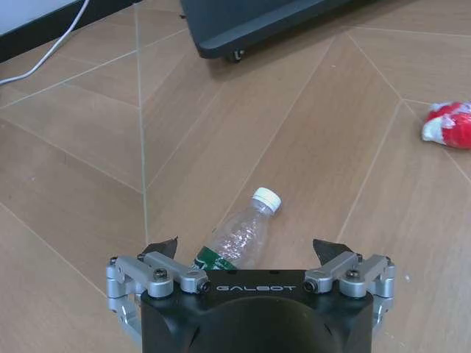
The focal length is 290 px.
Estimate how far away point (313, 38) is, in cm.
51.0
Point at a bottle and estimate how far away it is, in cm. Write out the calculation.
Position in the image: (234, 246)
Opposite edges: (224, 222), (261, 250)
Size in the image = sqrt((261 - 224)^2 + (250 - 222)^2) = 46 px
Physical size ≈ 5.4 cm
Distance from the camera = focal length * physical size / size in the image = 290 * 5.4 / 46 = 34.0 cm
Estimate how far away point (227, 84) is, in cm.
51.4
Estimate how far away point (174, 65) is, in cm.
59.0
